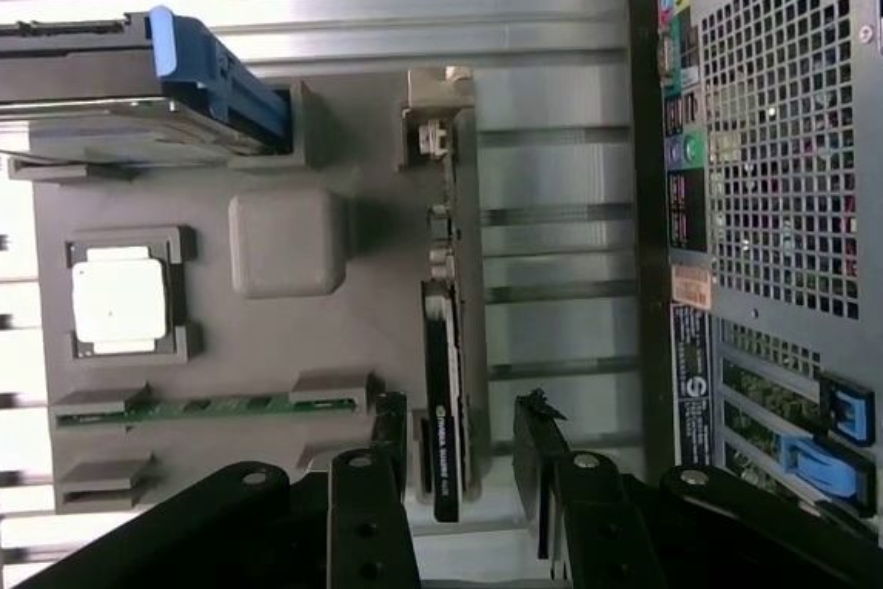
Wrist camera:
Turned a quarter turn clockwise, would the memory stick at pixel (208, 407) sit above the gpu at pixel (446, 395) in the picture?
yes
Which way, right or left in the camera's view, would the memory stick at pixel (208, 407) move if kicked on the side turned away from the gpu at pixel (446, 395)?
right
